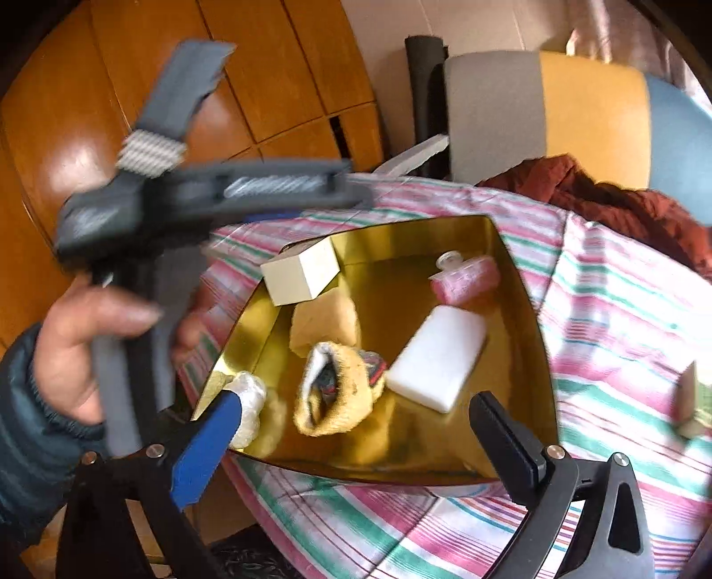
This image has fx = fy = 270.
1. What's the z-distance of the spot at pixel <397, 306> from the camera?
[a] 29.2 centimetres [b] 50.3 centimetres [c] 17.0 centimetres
[a]
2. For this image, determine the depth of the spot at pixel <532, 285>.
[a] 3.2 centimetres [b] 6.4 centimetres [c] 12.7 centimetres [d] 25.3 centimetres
[d]
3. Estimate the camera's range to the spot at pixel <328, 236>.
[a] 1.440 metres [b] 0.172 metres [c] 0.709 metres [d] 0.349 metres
[d]
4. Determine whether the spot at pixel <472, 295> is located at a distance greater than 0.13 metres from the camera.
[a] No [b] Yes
[b]
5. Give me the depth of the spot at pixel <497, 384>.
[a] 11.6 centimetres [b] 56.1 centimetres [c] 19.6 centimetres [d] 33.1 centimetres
[c]
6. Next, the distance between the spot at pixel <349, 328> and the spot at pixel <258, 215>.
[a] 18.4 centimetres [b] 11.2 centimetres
[a]
